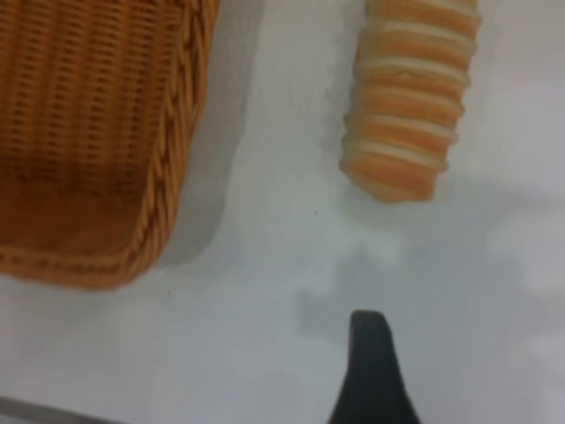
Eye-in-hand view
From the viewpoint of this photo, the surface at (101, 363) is 0.340 metres away.
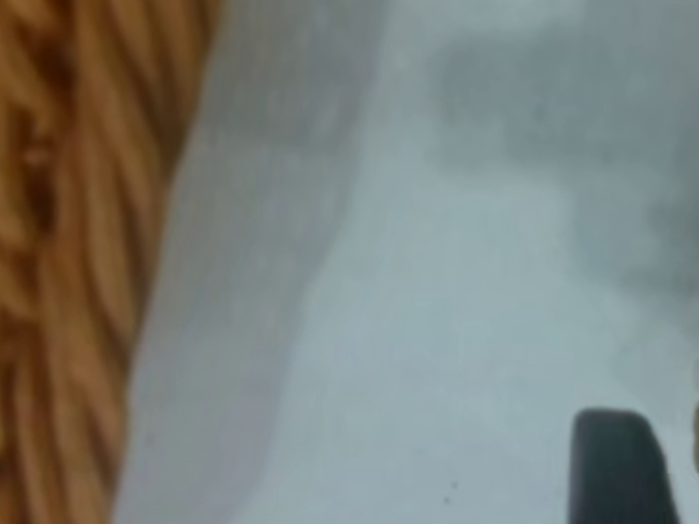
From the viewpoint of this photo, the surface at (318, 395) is 0.218 metres away.
